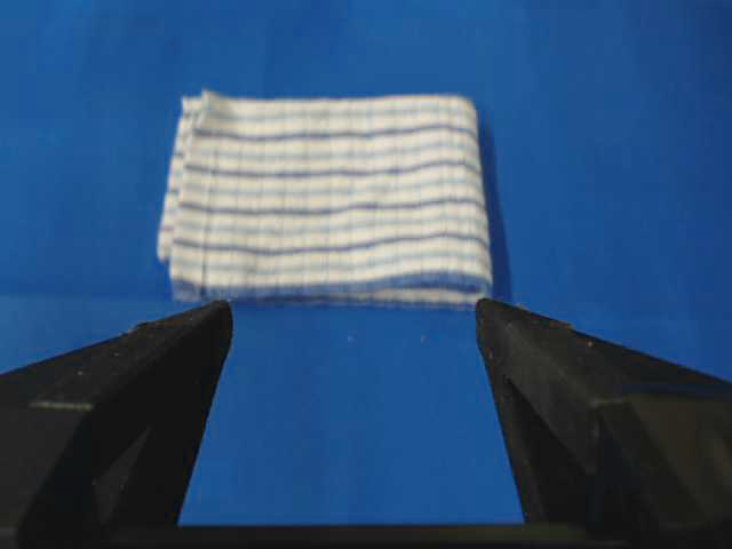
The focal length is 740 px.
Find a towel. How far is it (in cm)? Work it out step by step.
Pixel: (329, 196)
Endpoints: (164, 198), (498, 203)
Size in the image = sqrt((498 - 164)**2 + (203 - 198)**2) = 334 px
Real size ~ 19.0 cm
Distance from the camera = focal length * real size / size in the image = 740 * 19.0 / 334 = 42.1 cm
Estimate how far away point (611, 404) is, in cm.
8.9
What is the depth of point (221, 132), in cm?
42.9
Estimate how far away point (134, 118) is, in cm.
45.2
